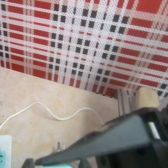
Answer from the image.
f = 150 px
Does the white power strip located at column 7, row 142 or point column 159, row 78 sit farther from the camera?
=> point column 159, row 78
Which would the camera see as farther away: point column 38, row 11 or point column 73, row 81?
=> point column 73, row 81
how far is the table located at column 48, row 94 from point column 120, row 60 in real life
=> 315 mm
